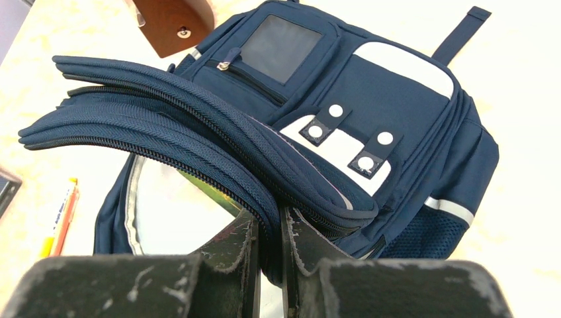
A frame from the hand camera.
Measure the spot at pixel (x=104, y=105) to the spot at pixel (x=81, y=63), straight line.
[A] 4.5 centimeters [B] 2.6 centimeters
[B]
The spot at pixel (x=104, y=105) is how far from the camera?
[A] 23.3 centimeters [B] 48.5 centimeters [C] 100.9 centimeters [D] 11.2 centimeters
[D]
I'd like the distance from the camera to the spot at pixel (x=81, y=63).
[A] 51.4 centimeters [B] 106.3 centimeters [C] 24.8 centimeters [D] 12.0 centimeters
[D]
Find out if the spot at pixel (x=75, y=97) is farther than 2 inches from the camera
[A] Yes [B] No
[A]
